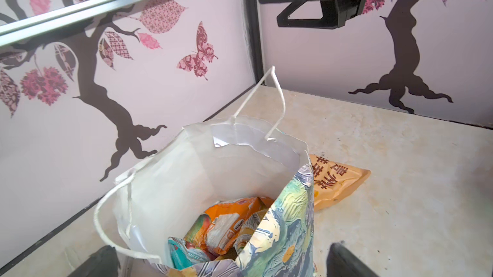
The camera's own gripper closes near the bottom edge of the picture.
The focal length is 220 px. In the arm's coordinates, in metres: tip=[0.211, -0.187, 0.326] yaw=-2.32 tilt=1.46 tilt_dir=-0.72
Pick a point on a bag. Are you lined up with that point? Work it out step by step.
Bag: pixel (229, 159)
Where the gripper would land if it went straight down: below the image
Offset right in the image ≈ -0.009 m
Offset up in the image ≈ 0.210 m
Image right, in the arm's axes = (cos(yaw), sin(yaw)) = (cos(-2.32), sin(-2.32)) = (-0.681, -0.732)
Image up, in the arm's axes = (-sin(yaw), cos(yaw)) = (0.732, -0.681)
Move = offset right × image right + offset up × image up = -0.009 × (-0.681, -0.732) + 0.210 × (0.732, -0.681) = (0.160, -0.136) m
New position = tip + move = (0.211, -0.187) + (0.160, -0.136) = (0.371, -0.323) m
Distance to move = √(0.160² + (-0.136)²) = 0.210 m
Lined up (within 0.02 m)? 0.210 ≥ 0.02, so no
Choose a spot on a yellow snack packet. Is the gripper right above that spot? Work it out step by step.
Yellow snack packet: pixel (339, 178)
Where the gripper would land if it went straight down: below the image
Offset right in the image ≈ 0.190 m
Offset up in the image ≈ 0.270 m
Image right, in the arm's axes = (cos(yaw), sin(yaw)) = (cos(-2.32), sin(-2.32)) = (-0.681, -0.732)
Image up, in the arm's axes = (-sin(yaw), cos(yaw)) = (0.732, -0.681)
Move = offset right × image right + offset up × image up = 0.190 × (-0.681, -0.732) + 0.270 × (0.732, -0.681) = (0.068, -0.323) m
New position = tip + move = (0.211, -0.187) + (0.068, -0.323) = (0.279, -0.510) m
Distance to move = √(0.068² + (-0.323)²) = 0.330 m
Lined up (within 0.02 m)? 0.330 ≥ 0.02, so no
